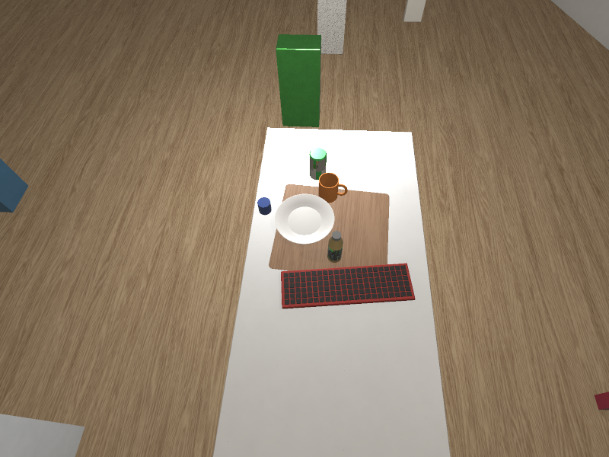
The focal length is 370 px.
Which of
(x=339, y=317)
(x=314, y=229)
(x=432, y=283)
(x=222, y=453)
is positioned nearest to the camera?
(x=222, y=453)

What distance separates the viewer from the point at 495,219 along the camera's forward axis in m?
2.470

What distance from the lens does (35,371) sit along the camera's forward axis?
2.020m

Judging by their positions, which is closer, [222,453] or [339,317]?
[222,453]

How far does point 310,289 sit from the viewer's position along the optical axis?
1237 millimetres

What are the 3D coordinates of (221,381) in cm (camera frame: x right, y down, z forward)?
(-43.5, 80.8, 197.2)

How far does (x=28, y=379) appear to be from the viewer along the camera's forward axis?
1998mm

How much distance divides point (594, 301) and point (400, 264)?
1.640 metres

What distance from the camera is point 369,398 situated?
107.4cm

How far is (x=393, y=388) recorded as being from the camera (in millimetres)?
1086

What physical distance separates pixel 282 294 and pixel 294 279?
0.209 feet

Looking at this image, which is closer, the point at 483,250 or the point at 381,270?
the point at 381,270

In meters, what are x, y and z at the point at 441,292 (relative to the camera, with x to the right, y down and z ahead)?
(0.811, 0.375, 2.211)

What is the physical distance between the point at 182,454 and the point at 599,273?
8.341 ft

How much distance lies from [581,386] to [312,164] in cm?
181.8

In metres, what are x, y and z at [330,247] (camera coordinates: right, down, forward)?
(0.084, 0.061, 1.229)

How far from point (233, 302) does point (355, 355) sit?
1.209 meters

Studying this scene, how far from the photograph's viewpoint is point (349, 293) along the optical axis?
1.226 m

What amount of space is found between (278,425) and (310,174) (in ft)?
2.913

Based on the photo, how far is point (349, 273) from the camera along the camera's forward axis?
126.4 cm

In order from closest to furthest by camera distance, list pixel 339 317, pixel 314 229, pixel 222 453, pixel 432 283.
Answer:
pixel 222 453, pixel 339 317, pixel 314 229, pixel 432 283

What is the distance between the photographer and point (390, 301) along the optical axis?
1220mm
